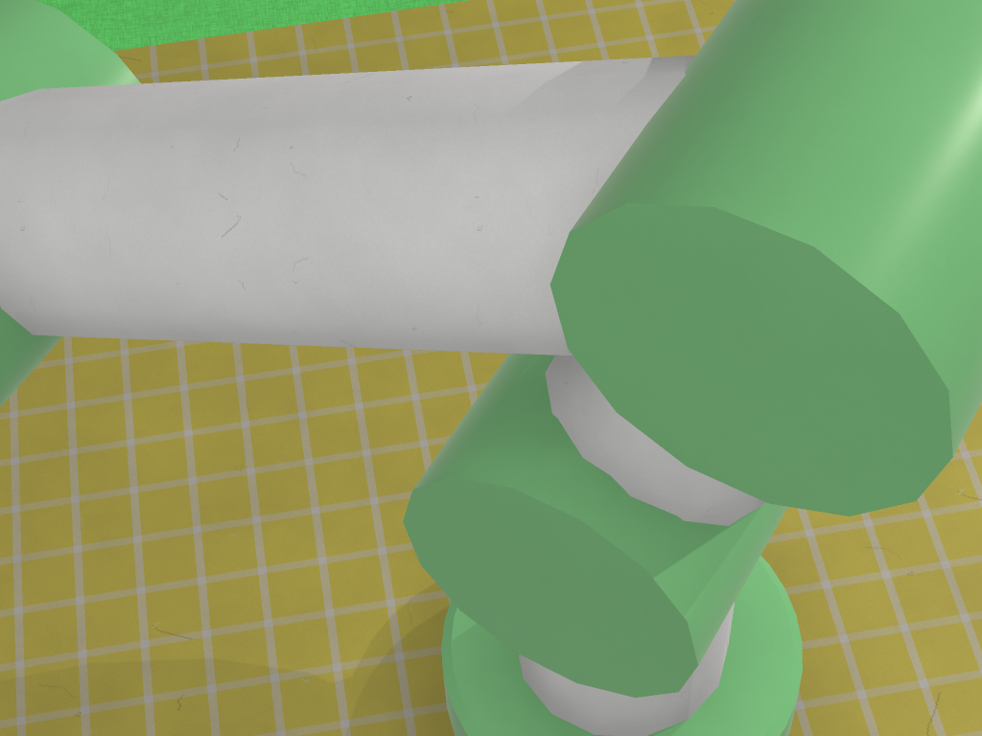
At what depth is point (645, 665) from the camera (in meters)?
0.600

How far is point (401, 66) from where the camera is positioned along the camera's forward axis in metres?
0.970

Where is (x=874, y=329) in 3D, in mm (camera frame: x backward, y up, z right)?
(-419, 9, 85)

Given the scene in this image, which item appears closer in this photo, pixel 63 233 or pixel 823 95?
pixel 823 95

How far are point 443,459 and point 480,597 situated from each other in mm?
59

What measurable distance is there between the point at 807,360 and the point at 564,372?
0.140 metres

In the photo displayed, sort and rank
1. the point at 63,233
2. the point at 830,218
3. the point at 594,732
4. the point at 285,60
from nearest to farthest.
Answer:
the point at 830,218 → the point at 63,233 → the point at 594,732 → the point at 285,60

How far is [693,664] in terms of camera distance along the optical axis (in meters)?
0.582

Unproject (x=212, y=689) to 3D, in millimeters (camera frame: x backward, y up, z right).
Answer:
(-760, -130, -113)

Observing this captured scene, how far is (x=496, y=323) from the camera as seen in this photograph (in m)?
0.506

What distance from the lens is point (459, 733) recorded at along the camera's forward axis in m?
0.726

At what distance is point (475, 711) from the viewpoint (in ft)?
2.336

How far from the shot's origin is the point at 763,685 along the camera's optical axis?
2.344ft

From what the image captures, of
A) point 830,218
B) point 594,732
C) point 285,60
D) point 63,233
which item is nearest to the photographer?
point 830,218

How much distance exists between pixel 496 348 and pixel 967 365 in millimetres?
142

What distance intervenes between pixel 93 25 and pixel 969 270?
188.5 cm

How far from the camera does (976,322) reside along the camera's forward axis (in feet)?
1.411

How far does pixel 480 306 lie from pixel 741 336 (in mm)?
86

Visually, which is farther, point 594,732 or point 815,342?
point 594,732

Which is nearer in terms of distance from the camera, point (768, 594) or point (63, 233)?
point (63, 233)

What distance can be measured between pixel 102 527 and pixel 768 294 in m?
0.451

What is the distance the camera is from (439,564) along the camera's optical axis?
62.4 cm

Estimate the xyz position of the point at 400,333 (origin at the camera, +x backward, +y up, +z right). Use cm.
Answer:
(-53.0, 1.0, -2.6)
